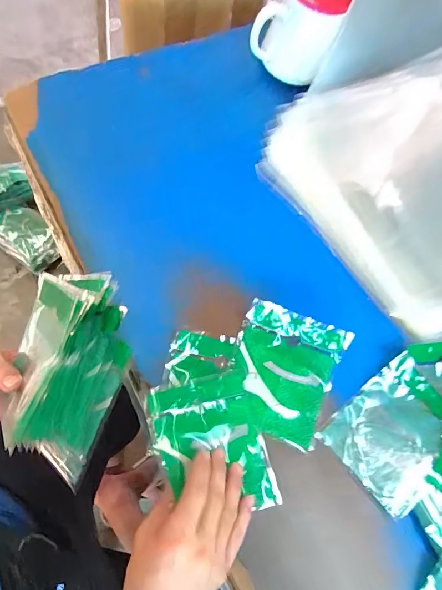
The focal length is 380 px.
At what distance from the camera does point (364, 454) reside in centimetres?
39.7

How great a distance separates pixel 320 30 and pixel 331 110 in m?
0.097

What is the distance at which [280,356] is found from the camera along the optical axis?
42.1cm

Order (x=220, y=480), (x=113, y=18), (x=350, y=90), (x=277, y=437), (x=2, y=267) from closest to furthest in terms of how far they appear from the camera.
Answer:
(x=220, y=480) → (x=277, y=437) → (x=350, y=90) → (x=2, y=267) → (x=113, y=18)

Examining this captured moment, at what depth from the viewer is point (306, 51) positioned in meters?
0.586

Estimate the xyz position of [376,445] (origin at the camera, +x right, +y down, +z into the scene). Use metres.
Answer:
(0.155, 0.165, 0.402)

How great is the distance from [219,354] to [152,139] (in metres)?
0.347

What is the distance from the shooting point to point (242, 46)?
0.610m

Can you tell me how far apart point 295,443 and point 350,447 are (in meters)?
0.059

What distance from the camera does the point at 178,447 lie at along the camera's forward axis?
0.343 m

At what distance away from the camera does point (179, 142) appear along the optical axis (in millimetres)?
599

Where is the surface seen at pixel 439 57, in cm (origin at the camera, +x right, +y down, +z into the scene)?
(27.8, -29.6, 65.3)

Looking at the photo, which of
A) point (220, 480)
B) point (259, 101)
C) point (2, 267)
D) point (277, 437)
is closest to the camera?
point (220, 480)

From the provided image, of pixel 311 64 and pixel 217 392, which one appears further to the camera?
pixel 311 64

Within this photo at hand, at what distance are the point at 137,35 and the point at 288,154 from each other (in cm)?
45.6

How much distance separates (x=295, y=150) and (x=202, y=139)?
0.135m

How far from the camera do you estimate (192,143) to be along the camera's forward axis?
1.975 feet

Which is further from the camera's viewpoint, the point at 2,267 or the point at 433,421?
the point at 2,267

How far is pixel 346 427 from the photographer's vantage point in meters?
0.408

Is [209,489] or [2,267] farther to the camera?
[2,267]

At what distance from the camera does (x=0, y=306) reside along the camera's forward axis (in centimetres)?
116.1

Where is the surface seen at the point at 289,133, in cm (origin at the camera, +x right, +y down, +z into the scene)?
(7.4, -18.5, 55.3)

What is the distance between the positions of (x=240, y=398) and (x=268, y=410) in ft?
0.108
